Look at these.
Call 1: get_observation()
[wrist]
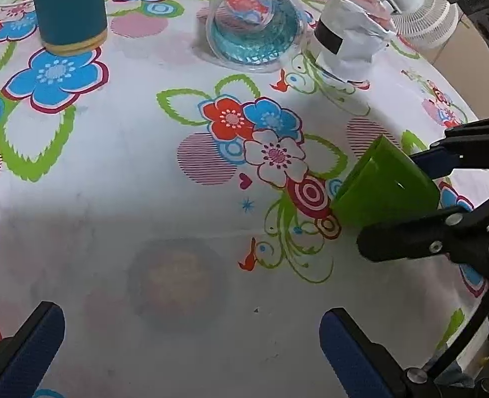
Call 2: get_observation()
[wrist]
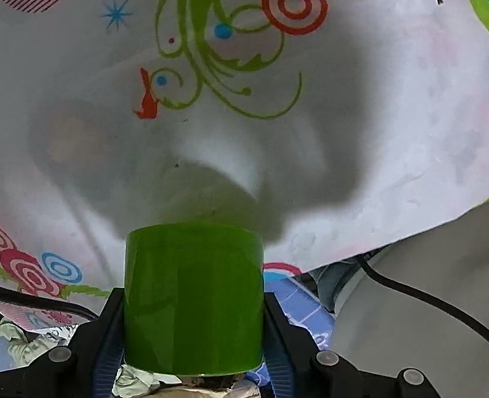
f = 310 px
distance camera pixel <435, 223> 11.6cm.
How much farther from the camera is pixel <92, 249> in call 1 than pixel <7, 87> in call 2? 5.0cm.
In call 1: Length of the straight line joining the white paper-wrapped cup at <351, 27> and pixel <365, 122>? 7.9cm.
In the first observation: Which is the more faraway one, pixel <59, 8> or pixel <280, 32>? Pixel <280, 32>.
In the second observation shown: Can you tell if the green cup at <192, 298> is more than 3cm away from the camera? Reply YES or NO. YES.
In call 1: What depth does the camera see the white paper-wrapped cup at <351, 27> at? 21.4cm.
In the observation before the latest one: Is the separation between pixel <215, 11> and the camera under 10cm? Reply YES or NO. NO.
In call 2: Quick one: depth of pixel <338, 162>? 10.1cm.
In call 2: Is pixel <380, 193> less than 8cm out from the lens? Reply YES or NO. NO.
